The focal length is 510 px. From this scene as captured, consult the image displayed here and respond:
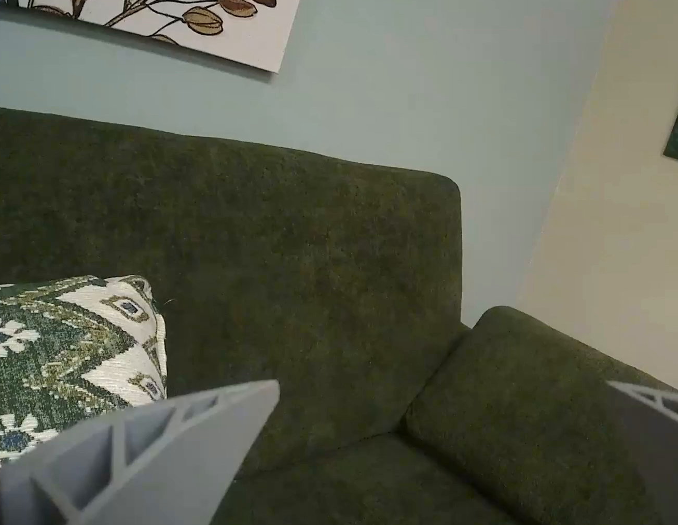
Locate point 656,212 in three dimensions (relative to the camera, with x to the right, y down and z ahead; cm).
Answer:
(102.5, -16.3, 147.4)

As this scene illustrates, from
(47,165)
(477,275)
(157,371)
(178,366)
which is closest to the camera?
(157,371)

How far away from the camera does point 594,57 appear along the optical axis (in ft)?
5.15

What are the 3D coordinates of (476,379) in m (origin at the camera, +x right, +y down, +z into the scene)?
(0.213, 0.189, 0.778)

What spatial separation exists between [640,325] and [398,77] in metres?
1.15

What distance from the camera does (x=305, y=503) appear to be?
661 millimetres

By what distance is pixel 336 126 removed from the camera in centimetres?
112.5

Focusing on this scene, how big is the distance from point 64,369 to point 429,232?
0.62m

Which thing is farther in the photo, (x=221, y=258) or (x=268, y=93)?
(x=268, y=93)

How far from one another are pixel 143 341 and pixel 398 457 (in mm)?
478

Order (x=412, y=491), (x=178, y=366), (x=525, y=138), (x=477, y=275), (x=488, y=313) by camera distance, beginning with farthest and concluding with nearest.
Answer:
(x=477, y=275) > (x=525, y=138) > (x=488, y=313) > (x=412, y=491) > (x=178, y=366)

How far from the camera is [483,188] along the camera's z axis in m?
1.51

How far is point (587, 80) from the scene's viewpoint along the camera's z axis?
1.60 metres

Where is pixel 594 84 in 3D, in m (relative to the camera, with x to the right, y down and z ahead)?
(0.888, -0.637, 1.623)

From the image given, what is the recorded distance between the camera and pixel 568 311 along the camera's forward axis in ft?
5.73

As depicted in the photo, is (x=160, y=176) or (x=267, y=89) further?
(x=267, y=89)

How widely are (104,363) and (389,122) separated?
3.117 ft

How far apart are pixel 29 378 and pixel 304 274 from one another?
397 mm

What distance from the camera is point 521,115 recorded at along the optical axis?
1470 millimetres

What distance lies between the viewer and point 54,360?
371 millimetres

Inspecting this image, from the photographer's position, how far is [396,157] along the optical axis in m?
1.26

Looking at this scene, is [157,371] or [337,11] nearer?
[157,371]

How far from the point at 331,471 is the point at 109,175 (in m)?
0.49
